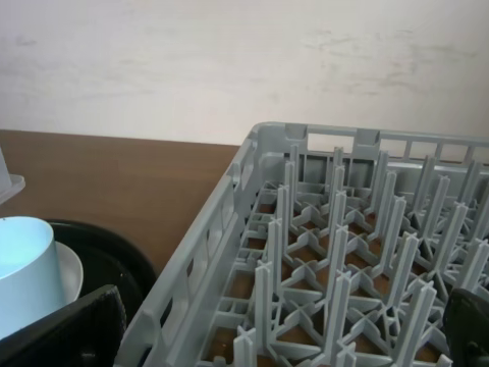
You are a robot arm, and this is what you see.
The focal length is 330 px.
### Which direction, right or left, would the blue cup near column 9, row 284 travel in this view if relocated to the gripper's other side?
right

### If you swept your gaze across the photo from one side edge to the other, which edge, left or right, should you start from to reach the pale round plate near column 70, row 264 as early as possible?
left

